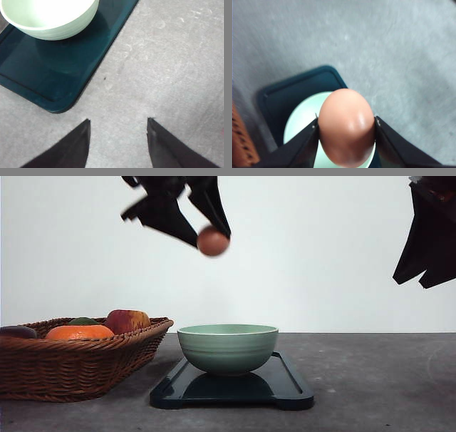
Q: Can you measure the spot at column 211, row 64 to the bowl at pixel column 51, row 2 (m)? No need to be exact. Format: JSON
A: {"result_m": 0.25}
Q: Checking: how far is the bowl at pixel column 51, row 2 from my camera right now (m)? No need to be exact. Format: JSON
A: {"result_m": 0.30}
Q: Say the depth of the tray at pixel column 61, row 71. (Unit: m) No need to be exact. Format: JSON
A: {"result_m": 0.28}
Q: Estimate depth: the spot at column 211, row 64. (Unit: m) No need to be exact. Format: JSON
A: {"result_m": 0.26}
Q: Which has more distance from the camera: the spot at column 199, row 165 or the spot at column 195, row 68? Format: JSON
A: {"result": "spot at column 195, row 68"}
